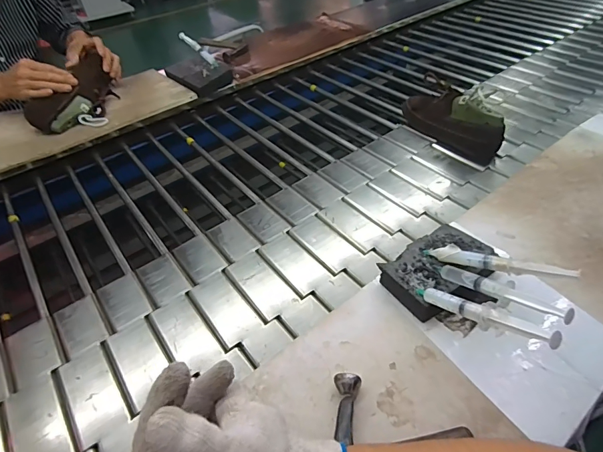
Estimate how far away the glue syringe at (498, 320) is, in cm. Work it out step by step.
Endpoints: (418, 292), (561, 342)
Real size ≈ 14.7 cm
Size in the image = √((561 − 418)² + (342 − 292)²) = 151 px
Focal length ≈ 380 px
Depth = focal length × real size / size in the image = 380 × 14.7 / 151 = 37.0 cm
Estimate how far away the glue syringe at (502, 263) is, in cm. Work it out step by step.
Endpoints: (428, 250), (580, 276)
Real size ≈ 17.7 cm
Size in the image = √((580 − 428)² + (276 − 250)²) = 154 px
Depth = focal length × real size / size in the image = 380 × 17.7 / 154 = 43.7 cm
